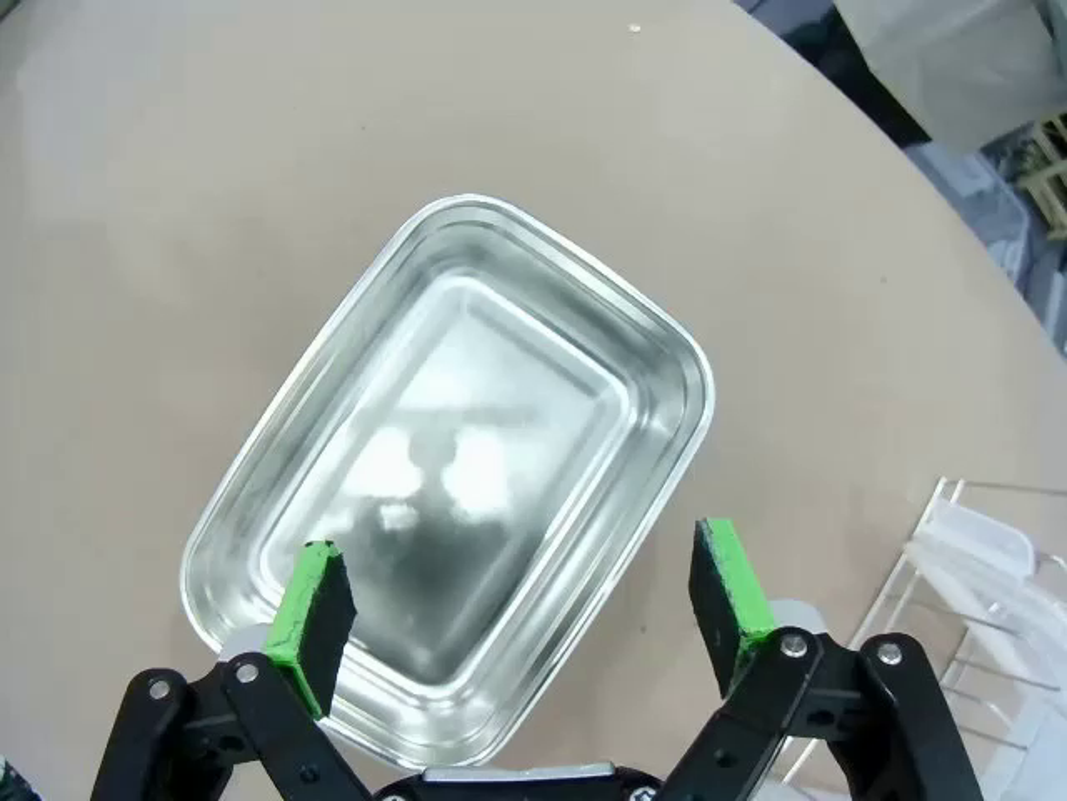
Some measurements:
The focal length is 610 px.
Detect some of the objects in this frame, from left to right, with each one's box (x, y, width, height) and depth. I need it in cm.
- silver metal tray: [180, 195, 534, 573], 25.3 cm
- clear plastic bin: [905, 142, 125, 145], 128.3 cm

